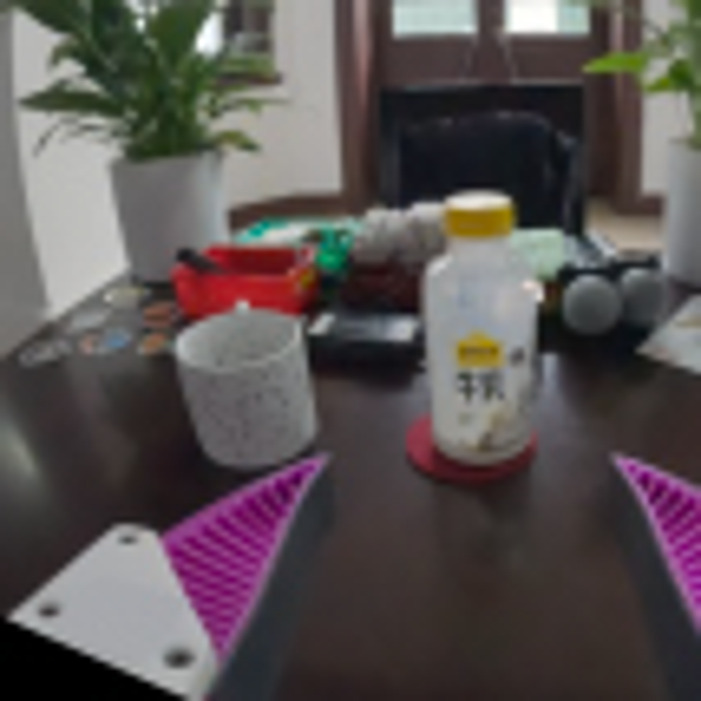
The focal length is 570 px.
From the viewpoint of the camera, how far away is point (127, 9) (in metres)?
0.584

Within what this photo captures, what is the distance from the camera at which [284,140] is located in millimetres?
3484

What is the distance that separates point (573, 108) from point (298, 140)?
2.721 m

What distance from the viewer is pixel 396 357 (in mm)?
502

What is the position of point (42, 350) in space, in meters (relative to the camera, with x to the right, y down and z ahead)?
(-0.344, 0.016, 0.569)

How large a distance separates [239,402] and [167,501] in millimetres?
87

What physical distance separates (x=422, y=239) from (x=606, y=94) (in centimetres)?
320.9

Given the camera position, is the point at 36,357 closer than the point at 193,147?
Yes

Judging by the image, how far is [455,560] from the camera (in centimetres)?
29.8

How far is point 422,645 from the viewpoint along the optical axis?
0.251 meters

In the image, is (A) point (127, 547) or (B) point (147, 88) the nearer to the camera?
(A) point (127, 547)

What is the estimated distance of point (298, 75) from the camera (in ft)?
10.693

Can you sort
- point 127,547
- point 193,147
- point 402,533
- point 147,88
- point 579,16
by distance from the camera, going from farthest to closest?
point 579,16 > point 193,147 > point 147,88 > point 402,533 > point 127,547

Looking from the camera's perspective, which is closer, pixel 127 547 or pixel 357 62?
pixel 127 547

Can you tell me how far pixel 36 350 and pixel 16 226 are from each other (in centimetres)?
89.1

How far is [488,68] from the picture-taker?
3217 mm

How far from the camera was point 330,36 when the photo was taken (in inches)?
122.01

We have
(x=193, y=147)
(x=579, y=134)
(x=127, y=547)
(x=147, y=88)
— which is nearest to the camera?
(x=127, y=547)

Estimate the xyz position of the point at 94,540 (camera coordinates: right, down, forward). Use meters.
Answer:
(-0.168, 0.127, 0.326)

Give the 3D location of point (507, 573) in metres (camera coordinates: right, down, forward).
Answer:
(0.077, 0.122, 0.283)

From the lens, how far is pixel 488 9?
3.024 metres

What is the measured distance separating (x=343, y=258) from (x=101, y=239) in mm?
1125

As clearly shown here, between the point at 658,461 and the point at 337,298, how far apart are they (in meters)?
0.373
